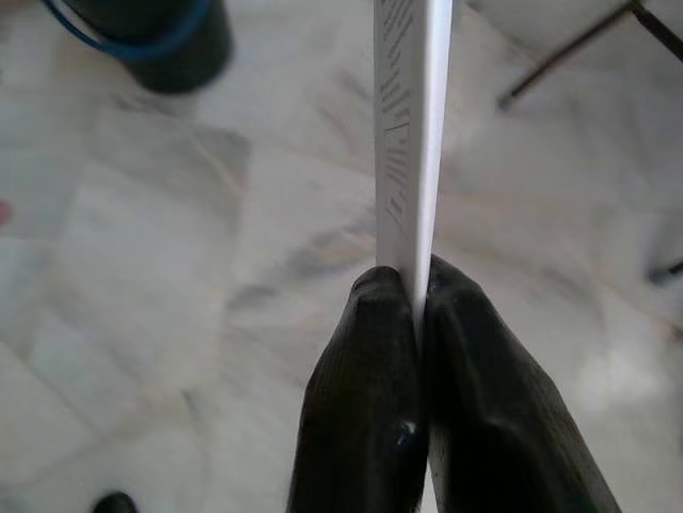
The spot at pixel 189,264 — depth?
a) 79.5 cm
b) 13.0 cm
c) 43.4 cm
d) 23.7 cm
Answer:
a) 79.5 cm
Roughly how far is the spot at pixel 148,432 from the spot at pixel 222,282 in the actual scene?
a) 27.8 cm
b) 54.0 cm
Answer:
a) 27.8 cm
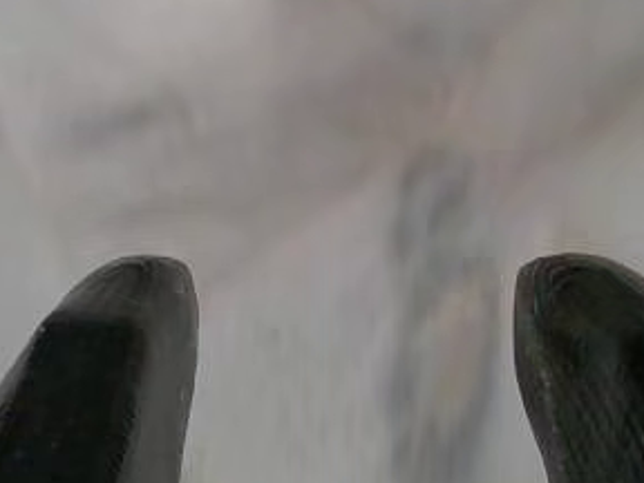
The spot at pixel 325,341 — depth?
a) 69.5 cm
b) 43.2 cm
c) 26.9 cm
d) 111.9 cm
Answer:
a) 69.5 cm
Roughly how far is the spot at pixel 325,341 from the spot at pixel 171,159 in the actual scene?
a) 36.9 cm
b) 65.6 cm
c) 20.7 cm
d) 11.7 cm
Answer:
c) 20.7 cm
